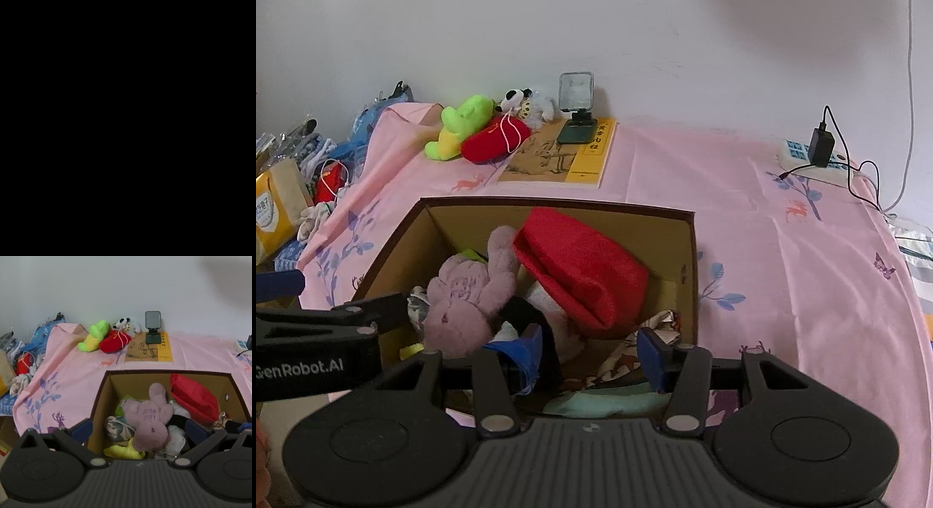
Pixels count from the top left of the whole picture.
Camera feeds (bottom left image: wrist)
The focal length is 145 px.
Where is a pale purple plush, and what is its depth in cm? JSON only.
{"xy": [150, 420], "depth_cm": 25.9}
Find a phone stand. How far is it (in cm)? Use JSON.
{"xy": [153, 328], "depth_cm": 59.6}
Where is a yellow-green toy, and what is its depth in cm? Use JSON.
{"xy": [125, 451], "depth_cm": 27.4}
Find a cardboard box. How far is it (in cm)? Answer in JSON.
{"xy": [235, 389], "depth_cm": 29.1}
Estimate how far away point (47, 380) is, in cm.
49.2
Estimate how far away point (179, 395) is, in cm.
29.5
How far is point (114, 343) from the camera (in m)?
0.576
